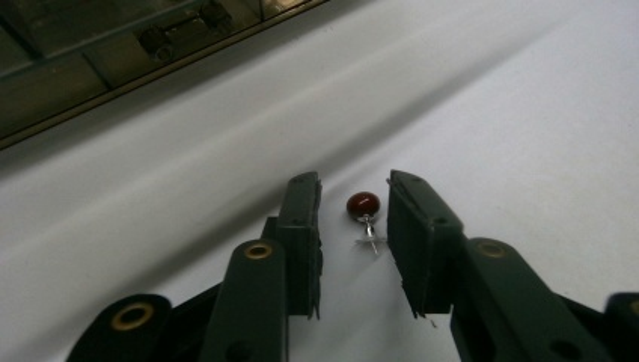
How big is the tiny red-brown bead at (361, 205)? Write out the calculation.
True span ≈ 1.1 cm
Opposite edges: (347, 205), (379, 205)
Span in pixels = 379 - 347 = 32 px
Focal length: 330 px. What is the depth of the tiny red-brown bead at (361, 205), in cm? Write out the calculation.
Distance from the camera = focal length · true span / span in pixels = 330 · 1.1 / 32 = 11.3 cm
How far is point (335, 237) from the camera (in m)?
0.113
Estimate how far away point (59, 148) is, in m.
0.125
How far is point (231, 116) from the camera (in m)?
0.134
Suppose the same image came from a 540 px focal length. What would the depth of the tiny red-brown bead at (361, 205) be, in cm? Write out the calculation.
Distance from the camera = focal length · true span / span in pixels = 540 · 1.1 / 32 = 18.6 cm
